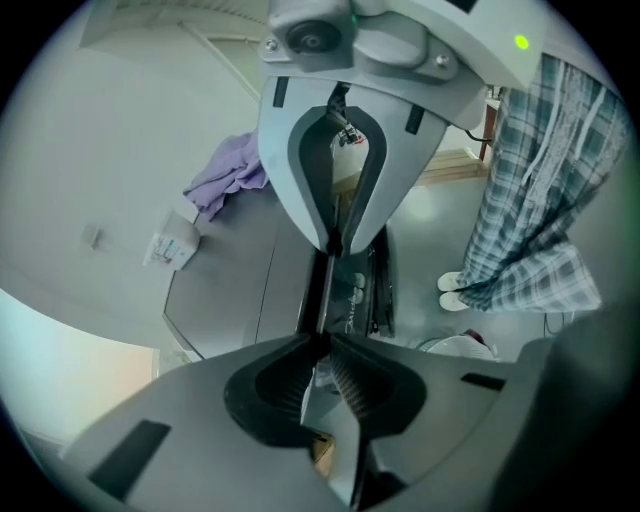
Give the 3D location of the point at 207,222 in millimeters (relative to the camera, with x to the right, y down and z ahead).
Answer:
(-270, -92, 315)

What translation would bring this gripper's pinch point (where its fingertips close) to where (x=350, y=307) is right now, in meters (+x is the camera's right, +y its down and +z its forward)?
(0.023, -0.008, 0.030)

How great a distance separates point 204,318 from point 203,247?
0.16m

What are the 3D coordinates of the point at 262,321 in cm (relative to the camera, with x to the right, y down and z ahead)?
(-5.0, 5.6, 12.7)

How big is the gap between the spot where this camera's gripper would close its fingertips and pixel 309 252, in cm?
6.5

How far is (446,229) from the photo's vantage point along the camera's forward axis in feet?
2.78

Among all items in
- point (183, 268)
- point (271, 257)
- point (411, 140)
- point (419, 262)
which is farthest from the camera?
point (419, 262)

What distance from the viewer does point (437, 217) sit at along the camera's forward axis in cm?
90.2

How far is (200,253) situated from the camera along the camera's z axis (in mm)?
265

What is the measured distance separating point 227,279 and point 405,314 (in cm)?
92.2

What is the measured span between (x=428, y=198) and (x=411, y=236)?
0.39 m

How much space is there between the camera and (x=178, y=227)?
24.0 centimetres

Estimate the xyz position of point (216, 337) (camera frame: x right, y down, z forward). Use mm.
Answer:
(-123, 94, 150)

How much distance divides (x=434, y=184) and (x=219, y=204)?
4.802ft

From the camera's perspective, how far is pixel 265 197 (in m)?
0.21

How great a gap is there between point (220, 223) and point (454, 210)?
1.37 m

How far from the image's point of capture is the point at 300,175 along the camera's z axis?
0.08 m

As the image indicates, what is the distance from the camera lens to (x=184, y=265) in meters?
0.30

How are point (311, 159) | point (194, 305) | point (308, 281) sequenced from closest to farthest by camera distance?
point (311, 159), point (308, 281), point (194, 305)

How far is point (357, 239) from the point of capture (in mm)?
99

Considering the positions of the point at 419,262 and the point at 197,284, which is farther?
the point at 419,262

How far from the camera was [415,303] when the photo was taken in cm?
78.1

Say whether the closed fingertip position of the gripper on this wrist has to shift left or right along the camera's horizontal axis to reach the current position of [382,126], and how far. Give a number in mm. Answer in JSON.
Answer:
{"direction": "right", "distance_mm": 22}

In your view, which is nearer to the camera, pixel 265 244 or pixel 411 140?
pixel 411 140

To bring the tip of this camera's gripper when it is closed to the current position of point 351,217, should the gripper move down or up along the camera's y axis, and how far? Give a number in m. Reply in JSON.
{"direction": "up", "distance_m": 0.080}

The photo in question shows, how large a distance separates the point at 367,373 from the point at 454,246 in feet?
3.74

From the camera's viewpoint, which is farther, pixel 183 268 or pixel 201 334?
pixel 183 268
